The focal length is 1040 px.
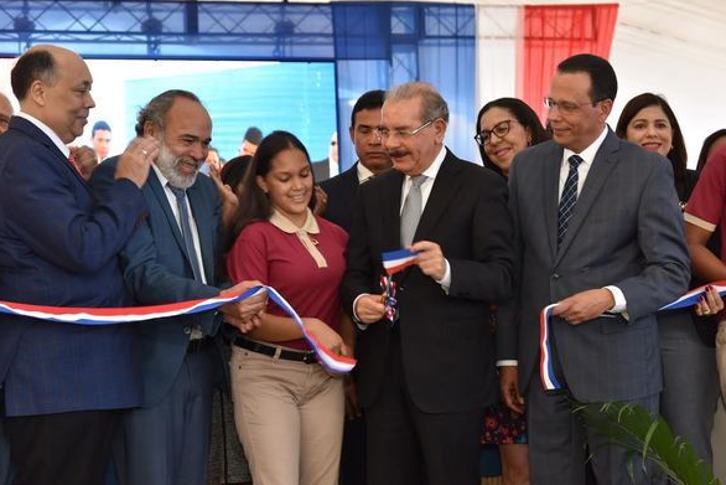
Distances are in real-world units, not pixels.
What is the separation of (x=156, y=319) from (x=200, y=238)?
14.3 inches

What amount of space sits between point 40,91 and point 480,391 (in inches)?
72.0

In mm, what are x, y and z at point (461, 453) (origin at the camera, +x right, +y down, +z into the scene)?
(347, 742, 3676)

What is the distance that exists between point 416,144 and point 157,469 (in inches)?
57.2

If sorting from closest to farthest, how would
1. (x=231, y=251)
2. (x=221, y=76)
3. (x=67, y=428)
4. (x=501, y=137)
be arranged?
1. (x=67, y=428)
2. (x=231, y=251)
3. (x=501, y=137)
4. (x=221, y=76)

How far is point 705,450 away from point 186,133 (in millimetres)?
2293

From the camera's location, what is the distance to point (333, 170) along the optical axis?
368 inches

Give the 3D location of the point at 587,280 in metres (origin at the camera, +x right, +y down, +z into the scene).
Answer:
(0.79, 0.14, 3.69)

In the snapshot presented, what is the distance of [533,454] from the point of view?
12.6ft

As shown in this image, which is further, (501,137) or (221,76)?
(221,76)

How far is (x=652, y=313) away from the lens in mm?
3713

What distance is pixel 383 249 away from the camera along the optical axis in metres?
3.82

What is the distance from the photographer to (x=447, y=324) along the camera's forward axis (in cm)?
369

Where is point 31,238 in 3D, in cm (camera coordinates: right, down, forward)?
(-105, -1, 330)

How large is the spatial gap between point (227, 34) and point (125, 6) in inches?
35.8

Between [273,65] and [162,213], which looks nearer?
[162,213]

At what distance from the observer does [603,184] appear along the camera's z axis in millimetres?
3712

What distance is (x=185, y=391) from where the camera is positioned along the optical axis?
12.2 ft

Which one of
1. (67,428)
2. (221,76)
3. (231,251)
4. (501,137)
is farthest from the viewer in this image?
(221,76)

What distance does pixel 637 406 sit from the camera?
2772 millimetres

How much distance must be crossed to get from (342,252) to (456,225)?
0.52m

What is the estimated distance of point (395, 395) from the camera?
3771 mm

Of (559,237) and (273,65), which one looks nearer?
(559,237)
